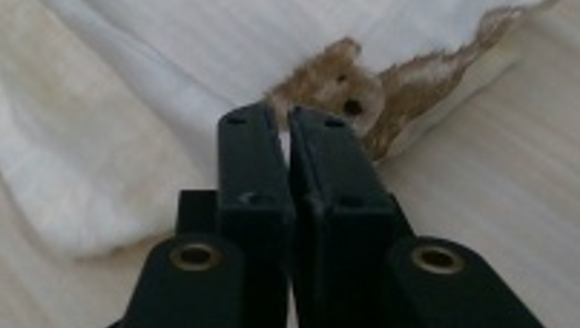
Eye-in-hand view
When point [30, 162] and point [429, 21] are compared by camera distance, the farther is point [429, 21].
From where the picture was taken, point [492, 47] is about 7 inches away.
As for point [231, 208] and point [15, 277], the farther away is point [15, 277].
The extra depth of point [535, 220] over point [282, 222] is 3 inches.
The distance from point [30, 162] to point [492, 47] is 5 inches.
